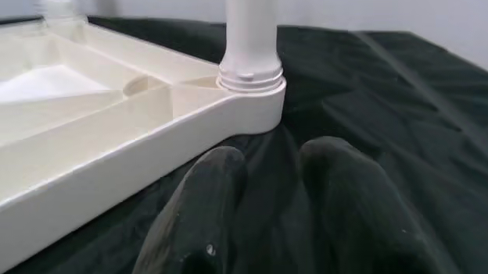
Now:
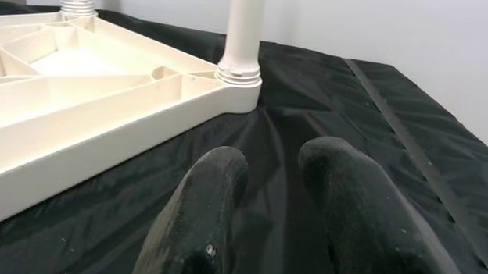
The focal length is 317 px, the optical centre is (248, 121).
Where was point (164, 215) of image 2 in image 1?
on the gripper
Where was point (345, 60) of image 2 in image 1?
[355, 33]
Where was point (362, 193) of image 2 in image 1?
on the gripper
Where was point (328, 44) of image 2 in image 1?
[333, 16]
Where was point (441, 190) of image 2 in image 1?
out of view
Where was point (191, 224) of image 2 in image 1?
on the gripper
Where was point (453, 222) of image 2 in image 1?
out of view
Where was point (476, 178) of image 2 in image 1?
out of view
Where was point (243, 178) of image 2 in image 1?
on the gripper
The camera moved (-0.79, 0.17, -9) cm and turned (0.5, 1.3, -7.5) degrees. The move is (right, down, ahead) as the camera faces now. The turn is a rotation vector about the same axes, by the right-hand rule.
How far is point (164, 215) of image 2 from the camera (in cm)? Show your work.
Match in image 1: it moves with the camera, so can't triangulate
Depth by eye ≈ 6.6 cm
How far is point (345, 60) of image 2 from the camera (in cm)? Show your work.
Match in image 1: (355, 33)
Lens distortion: small
Corrected for the turn = (355, 33) rotated by (-0.5, -1.3, 7.5) degrees = (357, 51)
Disparity in x = 357 - 345 = 12 px
Pixels from centre = 357 - 248 = 109 px
Depth = (focal length · move right - pixels from centre · move ahead) / disparity = (317 · (-0.79) - 109 · (-9)) / 12 = (-250.43 - (-981)) / 12 = 730.57 / 12 = 60.9 cm
